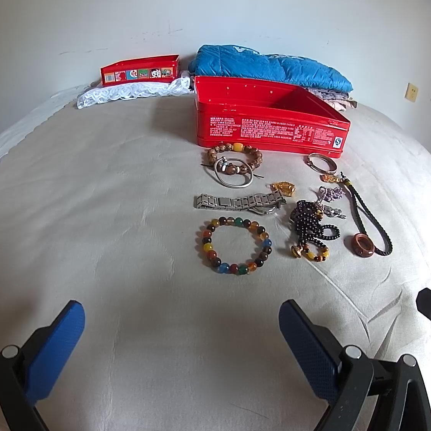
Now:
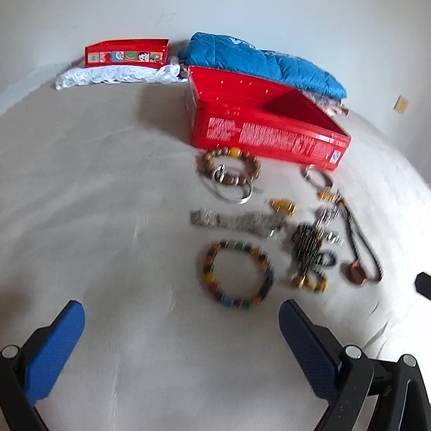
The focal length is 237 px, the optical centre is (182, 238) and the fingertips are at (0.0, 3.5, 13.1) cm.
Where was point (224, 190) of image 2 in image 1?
[226, 178]
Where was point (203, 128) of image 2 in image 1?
[206, 127]
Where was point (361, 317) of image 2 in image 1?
[368, 287]
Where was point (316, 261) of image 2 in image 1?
[316, 234]
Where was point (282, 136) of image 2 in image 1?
[281, 126]
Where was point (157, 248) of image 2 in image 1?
[162, 227]
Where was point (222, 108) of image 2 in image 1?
[220, 107]
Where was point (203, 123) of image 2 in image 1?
[206, 122]
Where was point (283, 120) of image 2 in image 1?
[282, 113]
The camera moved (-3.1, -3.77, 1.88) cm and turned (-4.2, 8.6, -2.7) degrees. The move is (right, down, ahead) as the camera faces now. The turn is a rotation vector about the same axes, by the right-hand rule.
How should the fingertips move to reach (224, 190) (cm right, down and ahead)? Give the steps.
Match in image 1: (226, 178)
Lens distortion: small
Without the rotation = (226, 178) rotated by (4.2, -8.6, 2.7) degrees = (194, 162)
Parallax in x = 194 - 224 = -30 px
Pixels from centre = 194 - 182 = 12 px
Depth = (focal length * move right - pixels from centre * move ahead) / parallax = (237 * (-3.1) - 12 * 1.88) / (-30) = (-734.7 - 22.56) / (-30) = -757.26 / (-30) = 25.2 cm
Right of the camera = (x - centre x) * depth / focal length = (224 - 182) * 25.2 / 237 = 4.5 cm
Down from the camera = (y - centre y) * depth / focal length = (190 - 238) * 25.2 / 237 = -5.1 cm
Offset = (right, down, depth) - fingertips = (4.5, -5.1, 25.2) - (0.0, 3.5, 13.1) = (4.5, -8.6, 12.1) cm
Between the fingers? no
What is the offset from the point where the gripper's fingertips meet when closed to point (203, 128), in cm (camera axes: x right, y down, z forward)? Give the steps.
Match in image 1: (206, 127)
Lens distortion: large, but it mostly cancels out here
Without the rotation = (206, 127) rotated by (4.2, -8.6, 2.7) degrees = (176, 106)
Parallax in x = 176 - 203 = -27 px
Pixels from centre = 176 - 182 = -6 px
Depth = (focal length * move right - pixels from centre * move ahead) / parallax = (237 * (-3.1) - (-6) * 1.88) / (-27) = (-734.7 - (-11.28)) / (-27) = -723.42 / (-27) = 26.8 cm
Right of the camera ≈ 2.5 cm
Down from the camera ≈ -13.6 cm
Offset = (right, down, depth) - fingertips = (2.5, -13.6, 26.8) - (0.0, 3.5, 13.1) = (2.5, -17.1, 13.7) cm
Between the fingers? no
